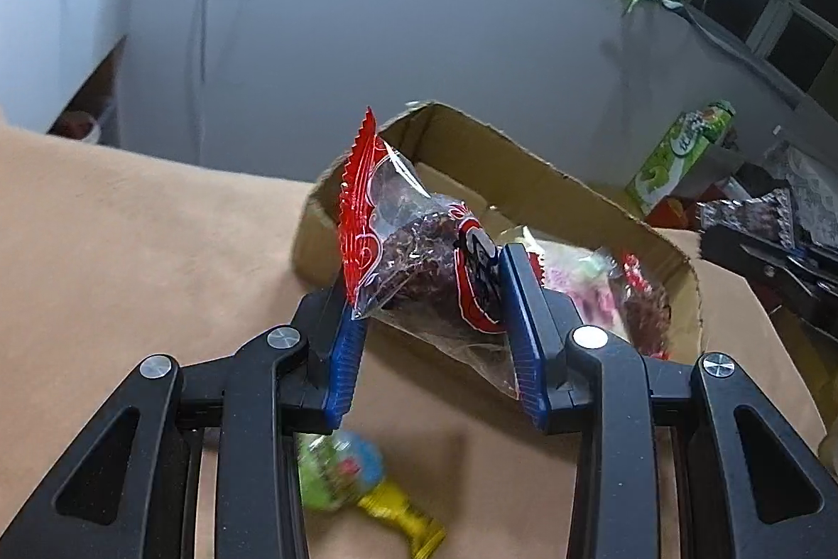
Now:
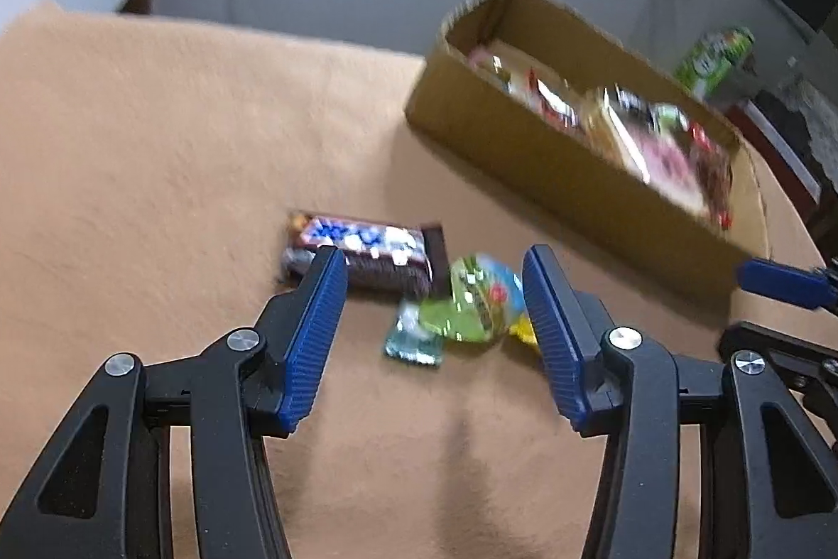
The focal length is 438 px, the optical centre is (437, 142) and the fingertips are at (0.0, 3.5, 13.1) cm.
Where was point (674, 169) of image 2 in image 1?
[597, 311]
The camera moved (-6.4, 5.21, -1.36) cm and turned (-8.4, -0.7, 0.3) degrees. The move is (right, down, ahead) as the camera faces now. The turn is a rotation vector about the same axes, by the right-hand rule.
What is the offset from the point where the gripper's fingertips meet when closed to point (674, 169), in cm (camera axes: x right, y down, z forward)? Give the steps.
Match in image 1: (597, 311)
Lens distortion: too large to triangulate
Depth by eye ≈ 28.4 cm
Right of the camera ≈ 17.2 cm
Down from the camera ≈ 2.0 cm
Offset = (right, down, depth) - fingertips = (17.2, 2.0, 28.4) - (0.0, 3.5, 13.1) = (17.2, -1.5, 15.3) cm
Is that point where the fingertips would close? no
